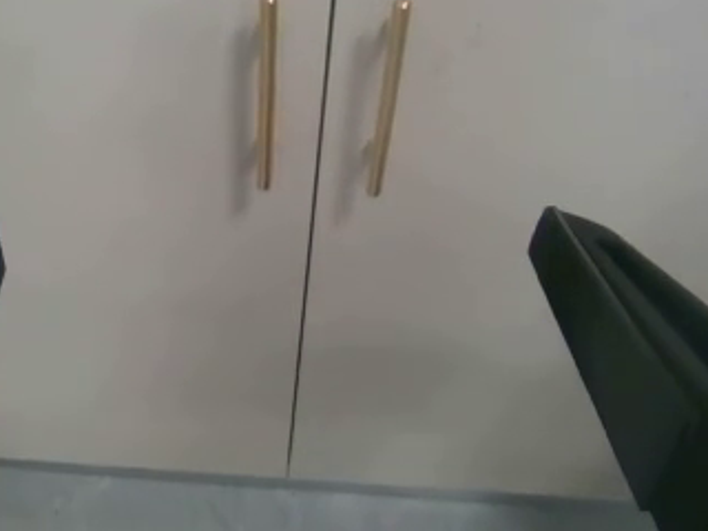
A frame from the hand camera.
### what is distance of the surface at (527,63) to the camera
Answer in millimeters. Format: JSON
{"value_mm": 491}

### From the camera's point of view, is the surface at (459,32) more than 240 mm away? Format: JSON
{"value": true}

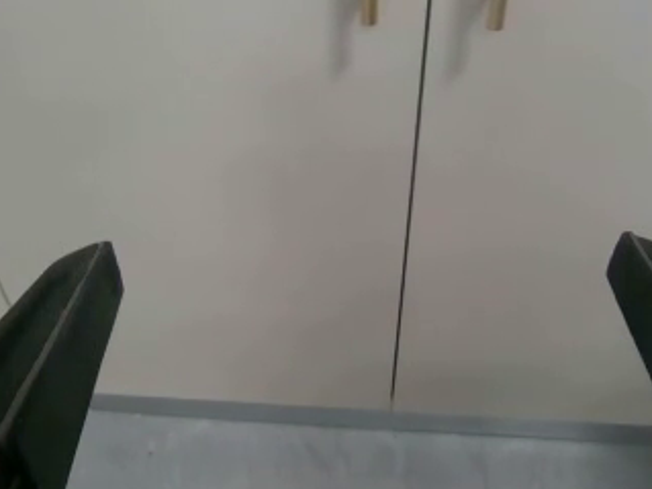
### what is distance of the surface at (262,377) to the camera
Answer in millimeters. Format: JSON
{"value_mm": 707}

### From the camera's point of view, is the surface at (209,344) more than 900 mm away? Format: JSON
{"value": false}

